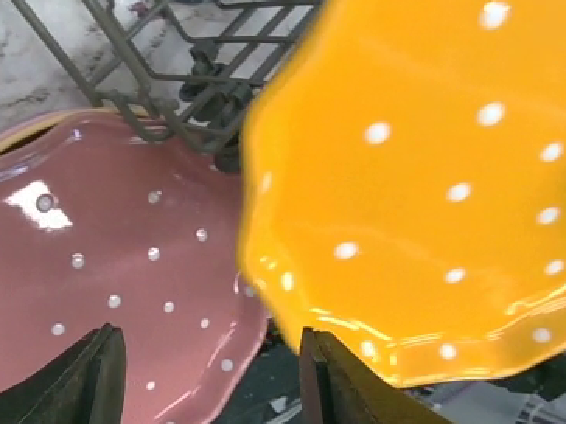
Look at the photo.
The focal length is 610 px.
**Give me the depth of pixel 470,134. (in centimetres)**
around 20.6 centimetres

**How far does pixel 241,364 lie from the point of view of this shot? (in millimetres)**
around 357 millimetres

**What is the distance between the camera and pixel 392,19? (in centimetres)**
around 17.5 centimetres

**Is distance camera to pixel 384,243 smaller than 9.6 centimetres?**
nope

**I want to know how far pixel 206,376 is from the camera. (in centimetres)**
around 35.3 centimetres

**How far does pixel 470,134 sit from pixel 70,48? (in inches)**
around 7.6 inches

